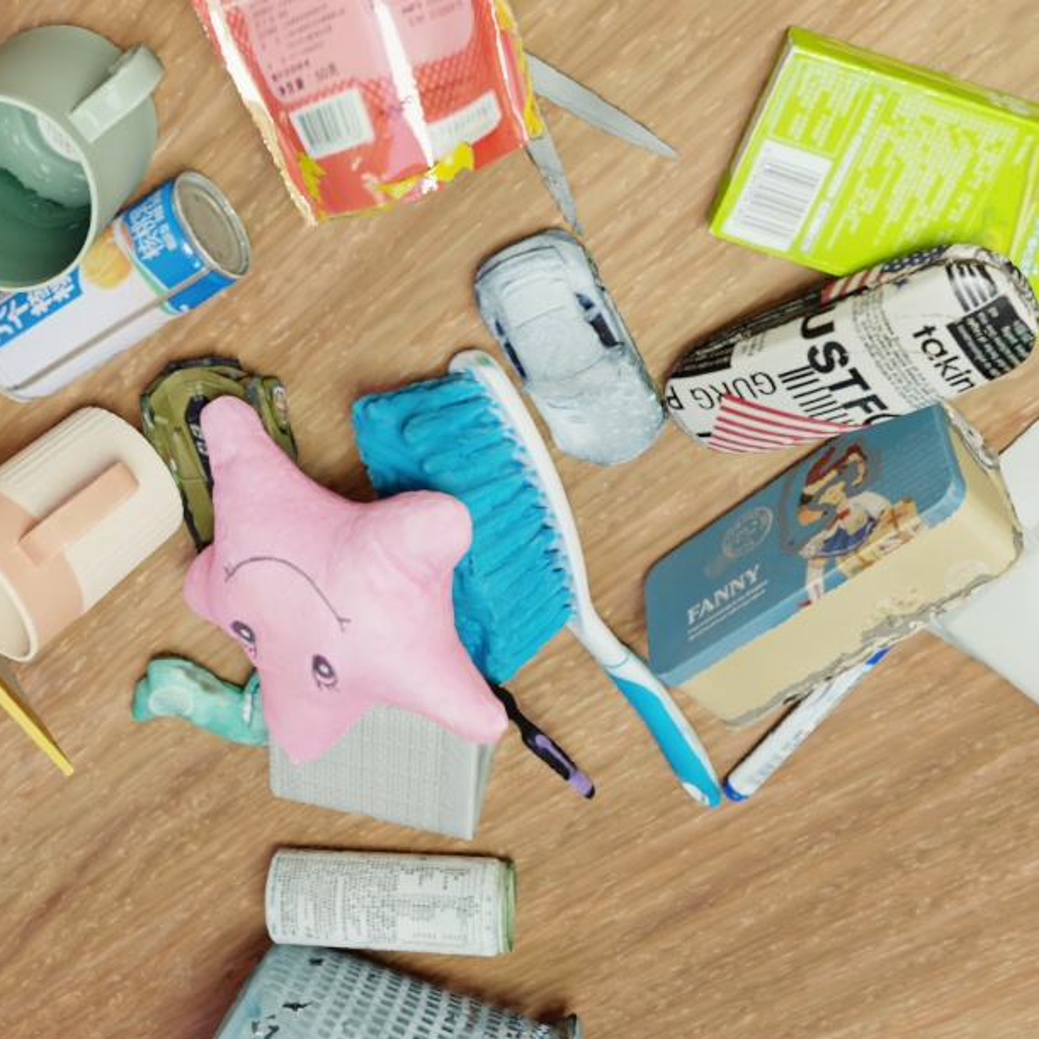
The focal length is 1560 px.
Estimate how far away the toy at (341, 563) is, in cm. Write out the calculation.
Edges: (210, 402), (493, 743)
True size across the view ≈ 20.8 cm
Size in pixels = √((493 - 210)² + (743 - 402)²) = 443 px
Depth = focal length · true size / size in pixels = 1560 · 20.8 / 443 = 73.2 cm
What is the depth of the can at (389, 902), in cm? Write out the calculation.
Edges: (264, 894), (515, 907)
True size across the view ≈ 15.1 cm
Size in pixels = √((515 - 264)² + (907 - 894)²) = 251 px
Depth = focal length · true size / size in pixels = 1560 · 15.1 / 251 = 93.8 cm
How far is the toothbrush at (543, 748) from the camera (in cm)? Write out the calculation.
Edges: (490, 686), (593, 796)
True size across the view ≈ 7.9 cm
Size in pixels = √((593 - 490)² + (796 - 686)²) = 151 px
Depth = focal length · true size / size in pixels = 1560 · 7.9 / 151 = 81.6 cm
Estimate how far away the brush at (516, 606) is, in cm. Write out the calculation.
Edges: (467, 350), (703, 805)
True size across the view ≈ 25.7 cm
Size in pixels = √((703 - 467)² + (805 - 350)²) = 513 px
Depth = focal length · true size / size in pixels = 1560 · 25.7 / 513 = 78.2 cm
